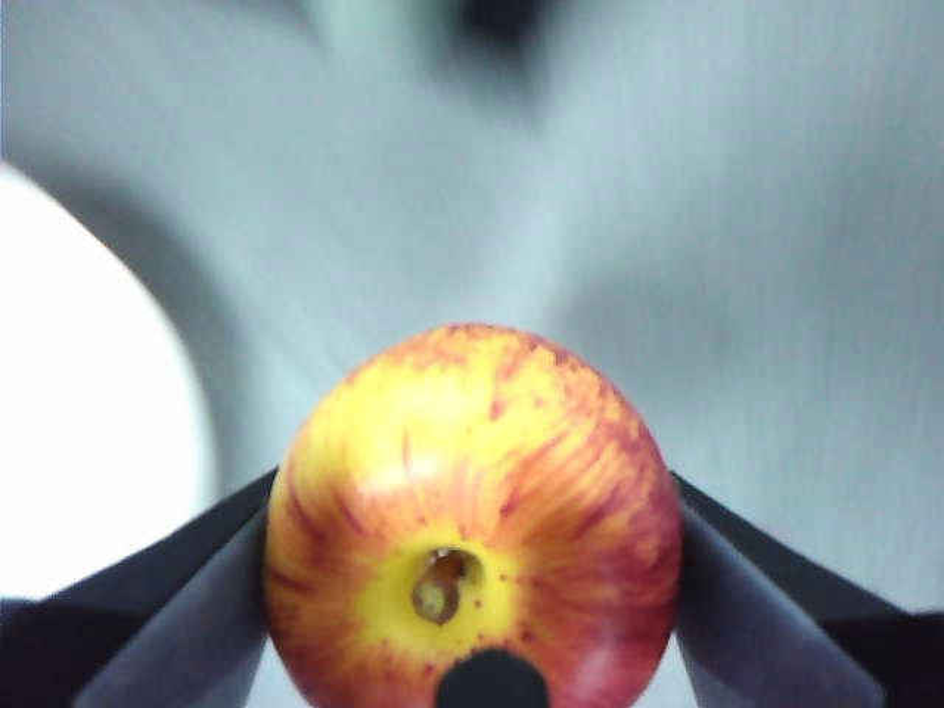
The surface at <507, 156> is 0.0 cm above the table.
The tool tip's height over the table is 10.6 cm.
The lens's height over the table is 24.0 cm.
